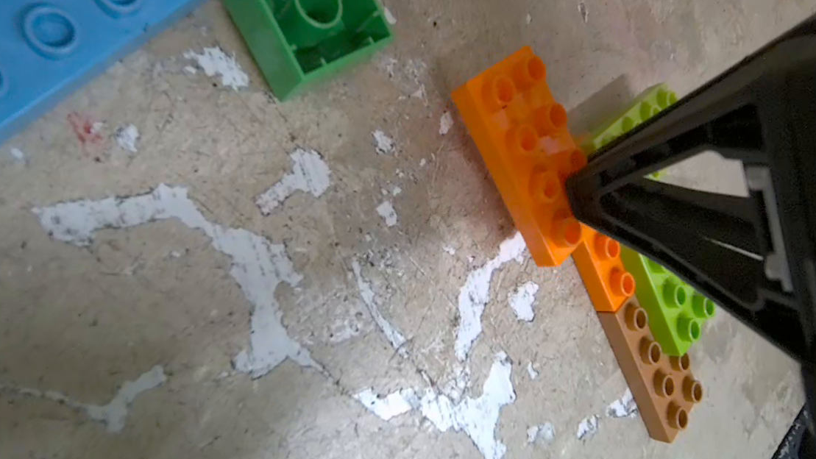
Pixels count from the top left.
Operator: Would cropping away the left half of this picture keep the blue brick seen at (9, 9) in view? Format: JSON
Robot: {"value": "no"}
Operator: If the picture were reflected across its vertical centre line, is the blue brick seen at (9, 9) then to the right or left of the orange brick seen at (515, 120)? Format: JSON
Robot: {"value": "right"}
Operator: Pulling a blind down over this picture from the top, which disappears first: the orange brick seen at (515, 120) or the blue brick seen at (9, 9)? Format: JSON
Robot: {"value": "the blue brick"}
